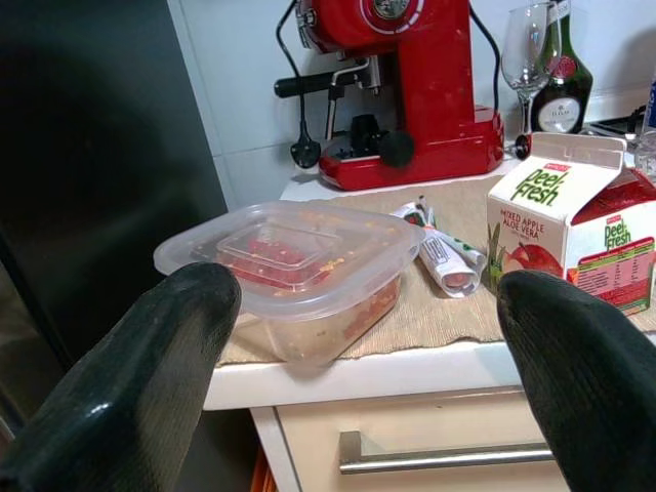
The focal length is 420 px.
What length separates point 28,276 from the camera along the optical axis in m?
0.32

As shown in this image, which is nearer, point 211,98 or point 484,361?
point 484,361

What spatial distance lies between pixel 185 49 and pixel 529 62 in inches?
21.77

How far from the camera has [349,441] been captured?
319 millimetres

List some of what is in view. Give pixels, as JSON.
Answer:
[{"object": "clear box", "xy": [292, 271]}]

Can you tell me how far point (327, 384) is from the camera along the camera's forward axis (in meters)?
0.28

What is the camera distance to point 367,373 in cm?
27.3

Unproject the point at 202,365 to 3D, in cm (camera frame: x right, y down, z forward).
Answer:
(-2.5, 2.3, 8.3)

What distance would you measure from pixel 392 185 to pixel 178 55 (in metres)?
0.40

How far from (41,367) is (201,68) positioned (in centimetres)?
56.6

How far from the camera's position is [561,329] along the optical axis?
0.07 meters

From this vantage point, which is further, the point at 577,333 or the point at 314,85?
the point at 314,85

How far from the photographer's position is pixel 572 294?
0.08 metres

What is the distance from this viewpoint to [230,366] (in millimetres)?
281

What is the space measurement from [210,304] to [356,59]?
0.57 meters

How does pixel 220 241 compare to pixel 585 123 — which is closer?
pixel 220 241

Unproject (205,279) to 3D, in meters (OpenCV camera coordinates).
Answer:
(-0.026, 0.006, 0.086)

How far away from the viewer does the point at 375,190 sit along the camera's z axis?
588 millimetres
